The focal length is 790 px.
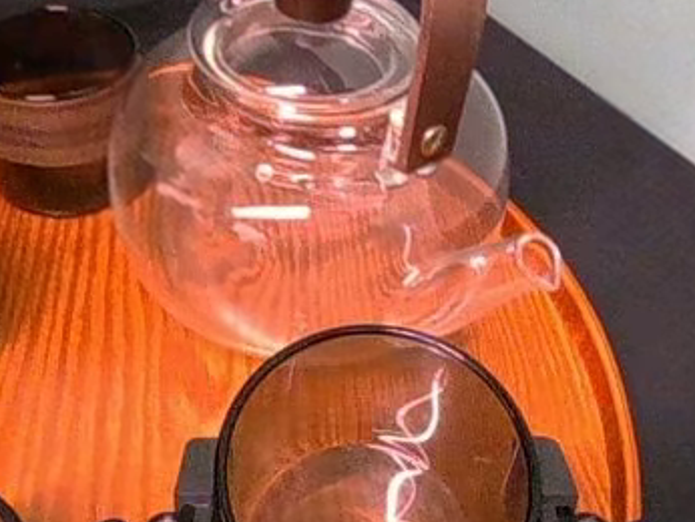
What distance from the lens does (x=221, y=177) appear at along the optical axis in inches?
9.63

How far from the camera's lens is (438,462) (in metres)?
0.204

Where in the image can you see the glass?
[374, 472]

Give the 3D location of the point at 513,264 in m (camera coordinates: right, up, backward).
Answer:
(0.044, -0.001, -0.209)

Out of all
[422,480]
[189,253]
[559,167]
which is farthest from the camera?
[559,167]

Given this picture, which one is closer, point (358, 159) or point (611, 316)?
point (358, 159)

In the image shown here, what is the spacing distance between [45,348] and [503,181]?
0.169 meters

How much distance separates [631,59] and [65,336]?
11.98 inches

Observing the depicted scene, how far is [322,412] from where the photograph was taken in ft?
0.661

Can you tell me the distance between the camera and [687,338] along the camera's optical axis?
0.307 m

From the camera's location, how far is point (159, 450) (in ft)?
0.832

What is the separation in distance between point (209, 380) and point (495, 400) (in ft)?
0.400

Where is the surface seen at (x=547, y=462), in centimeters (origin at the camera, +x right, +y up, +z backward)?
(4.3, -4.3, -17.2)

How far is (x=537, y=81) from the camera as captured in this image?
429mm

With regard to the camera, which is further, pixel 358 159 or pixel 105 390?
pixel 105 390

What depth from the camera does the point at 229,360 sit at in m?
0.280

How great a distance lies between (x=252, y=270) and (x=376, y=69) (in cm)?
7.4

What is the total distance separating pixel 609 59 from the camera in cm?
41.6
